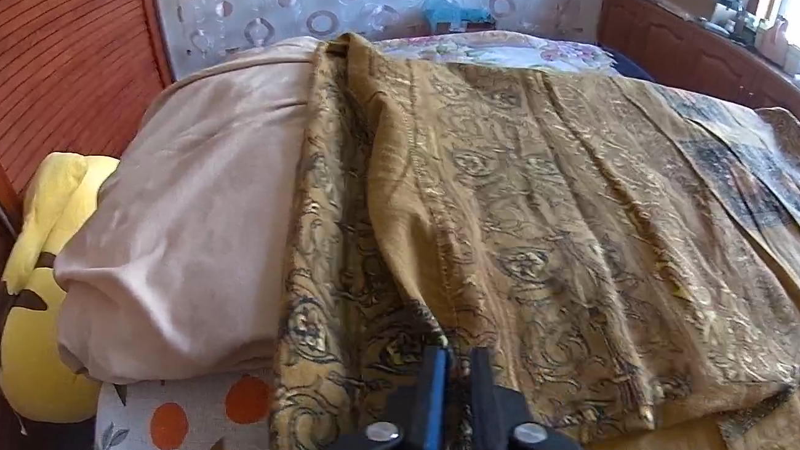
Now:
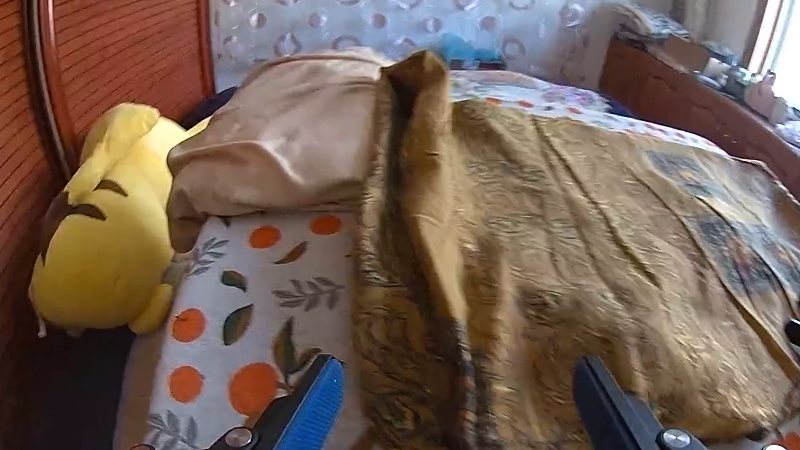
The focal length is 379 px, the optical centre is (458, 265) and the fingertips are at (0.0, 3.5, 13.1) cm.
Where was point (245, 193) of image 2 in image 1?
[122, 362]
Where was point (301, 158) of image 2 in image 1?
[182, 298]
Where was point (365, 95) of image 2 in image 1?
[285, 129]
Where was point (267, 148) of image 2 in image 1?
[133, 281]
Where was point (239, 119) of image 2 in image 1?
[120, 203]
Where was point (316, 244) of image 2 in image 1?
[237, 439]
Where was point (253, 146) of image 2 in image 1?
[116, 279]
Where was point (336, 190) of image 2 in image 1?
[242, 352]
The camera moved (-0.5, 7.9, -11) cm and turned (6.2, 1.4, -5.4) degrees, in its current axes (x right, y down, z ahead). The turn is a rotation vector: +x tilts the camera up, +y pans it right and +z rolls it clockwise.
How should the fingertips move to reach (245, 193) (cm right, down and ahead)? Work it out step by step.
In image 1: (122, 362)
Lens distortion: too large to triangulate
Depth: about 20.4 cm
Right of the camera: about -13.2 cm
Down from the camera: about -4.4 cm
From the fingertips = (right, down, depth) - fingertips = (-13.2, -4.4, 20.4) - (0.0, 3.5, 13.1) = (-13.2, -7.9, 7.3) cm
If I closed now, would that point be between the fingertips? no
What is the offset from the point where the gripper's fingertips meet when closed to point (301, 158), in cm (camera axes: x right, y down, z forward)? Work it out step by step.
In image 1: (182, 298)
Lens distortion: noticeable, but triangulation still works here
With the camera's turn undone = (182, 298) rotated by (-6.2, -1.4, 5.4) degrees = (160, 313)
Parallax in y = 313 - 158 = 155 px
Pixels from centre = 313 - 265 = 48 px
Depth = (focal length * move down - pixels from centre * move ahead) / parallax = (379 * 7.9 - 48 * (-11)) / 155 = (2994.1 - (-528)) / 155 = 3522.1 / 155 = 22.7 cm
Right of the camera: about -10.4 cm
Down from the camera: about -7.0 cm
From the fingertips = (right, down, depth) - fingertips = (-10.4, -7.0, 22.7) - (0.0, 3.5, 13.1) = (-10.4, -10.5, 9.6) cm
If I closed now, would that point be between the fingertips? no
